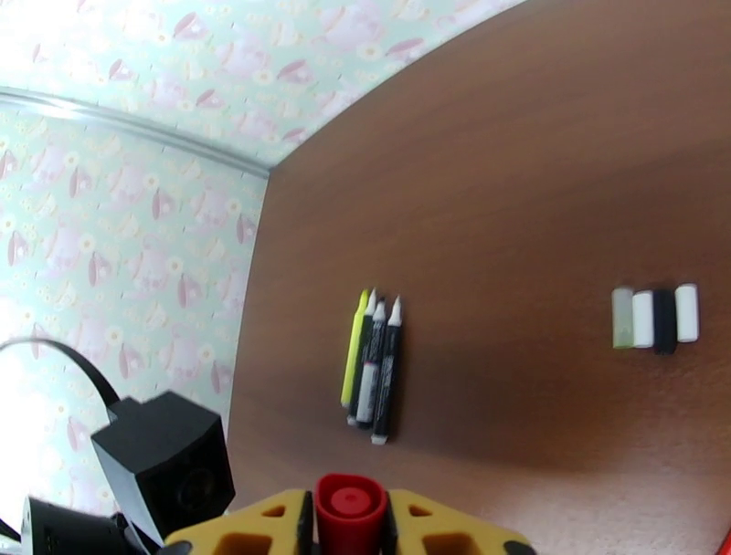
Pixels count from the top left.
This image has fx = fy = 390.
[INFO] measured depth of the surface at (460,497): 27.1cm
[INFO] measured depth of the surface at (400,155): 43.3cm
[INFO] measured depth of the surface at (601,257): 22.3cm
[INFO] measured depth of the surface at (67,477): 51.4cm
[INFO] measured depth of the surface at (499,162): 31.1cm
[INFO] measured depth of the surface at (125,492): 9.9cm
